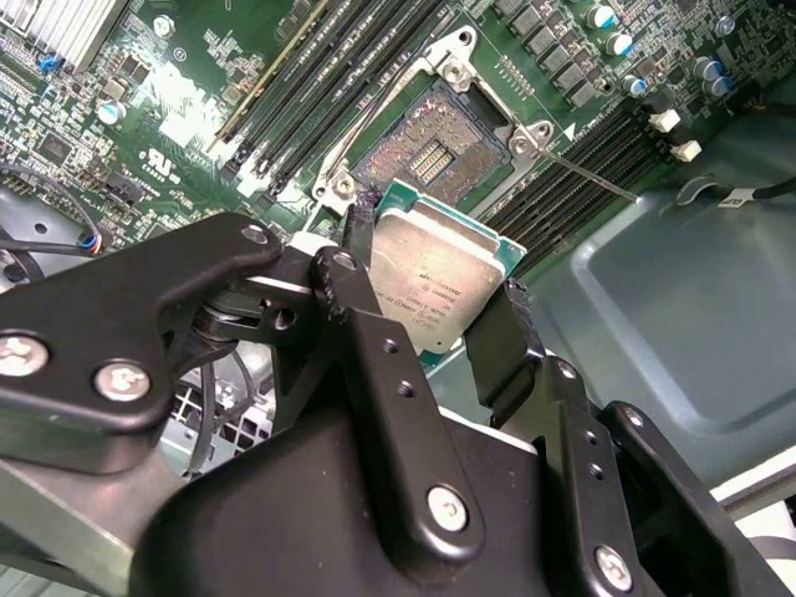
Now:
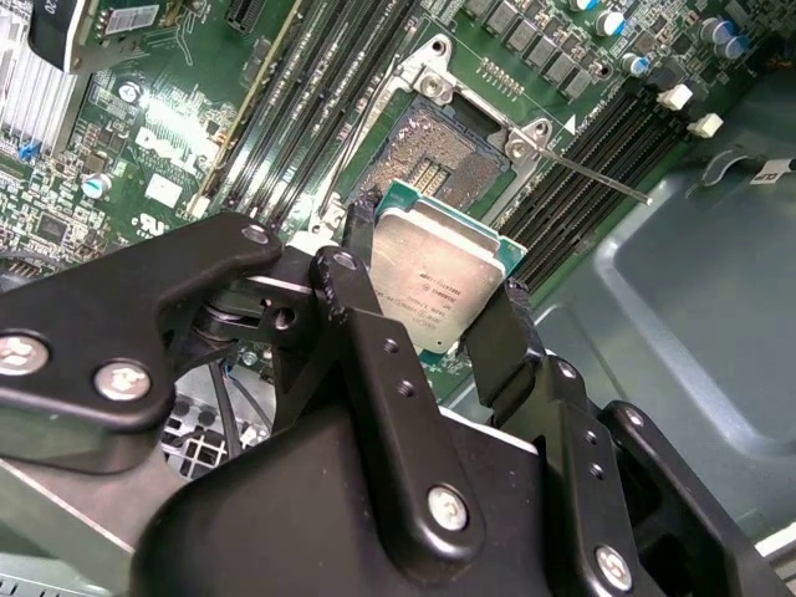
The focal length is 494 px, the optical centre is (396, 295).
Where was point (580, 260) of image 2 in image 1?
[558, 259]
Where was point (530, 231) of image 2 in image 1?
[518, 225]
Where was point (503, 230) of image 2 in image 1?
[494, 221]
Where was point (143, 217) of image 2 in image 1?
[152, 151]
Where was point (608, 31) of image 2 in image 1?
[617, 51]
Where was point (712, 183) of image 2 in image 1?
[684, 203]
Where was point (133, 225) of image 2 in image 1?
[140, 159]
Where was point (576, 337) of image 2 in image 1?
[547, 327]
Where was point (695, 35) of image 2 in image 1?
[688, 69]
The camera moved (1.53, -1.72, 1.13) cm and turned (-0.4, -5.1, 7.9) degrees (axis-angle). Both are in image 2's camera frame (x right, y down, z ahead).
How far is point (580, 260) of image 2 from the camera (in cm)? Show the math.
In image 1: (558, 259)
Lens distortion: small
With the camera's turn undone = (558, 259) rotated by (0.4, 5.1, -7.9) degrees = (601, 228)
Disparity in y = 228 − 260 = -32 px
Pixels from centre = 228 − 295 = -67 px
Depth = (focal length × move down − pixels from centre × move ahead) / disparity = (494 × (-1.72) − (-67) × 1.13) / (-32) = (-849.68 − (-75.71)) / (-32) = -773.97 / (-32) = 24.2 cm
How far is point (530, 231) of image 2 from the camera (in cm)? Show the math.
In image 1: (518, 225)
Lens distortion: small
With the camera's turn undone = (518, 225) rotated by (0.4, 5.1, -7.9) degrees = (554, 200)
Disparity in y = 200 − 231 = -31 px
Pixels from centre = 200 − 295 = -95 px
Depth = (focal length × move down − pixels from centre × move ahead) / disparity = (494 × (-1.72) − (-95) × 1.13) / (-31) = (-849.68 − (-107.35)) / (-31) = -742.33 / (-31) = 23.9 cm
